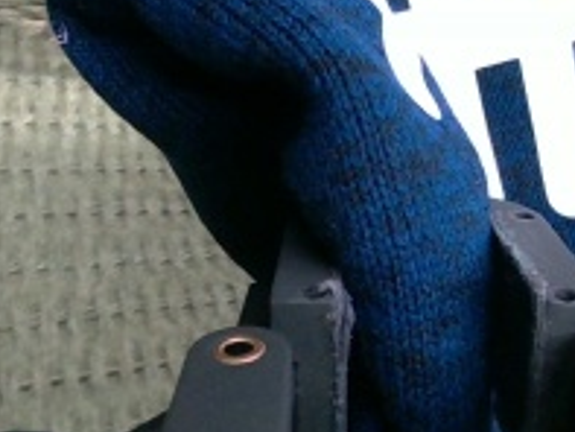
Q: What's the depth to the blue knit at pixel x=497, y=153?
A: 0.119 m
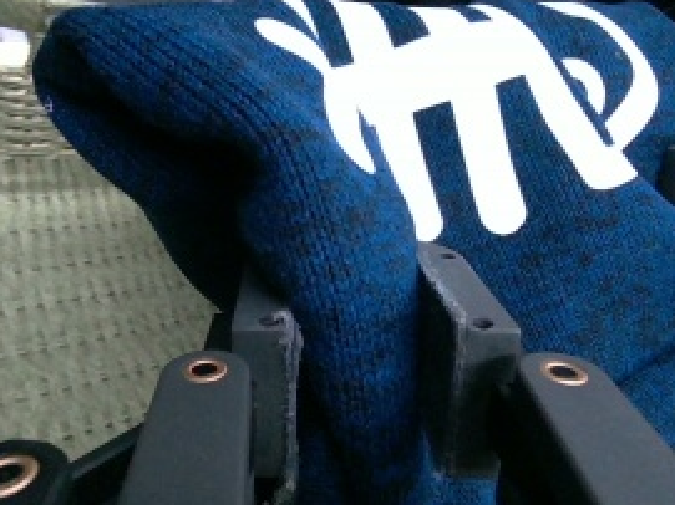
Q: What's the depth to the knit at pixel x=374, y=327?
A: 0.084 m
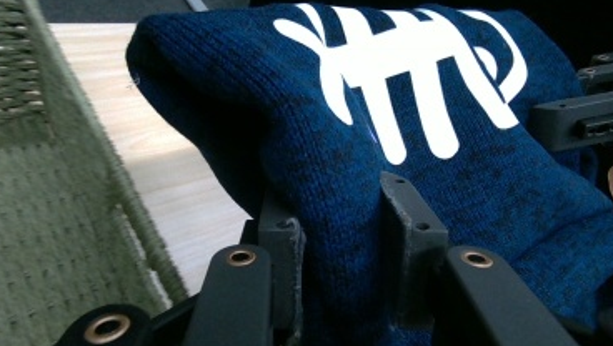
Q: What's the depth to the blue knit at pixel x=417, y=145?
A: 0.121 m
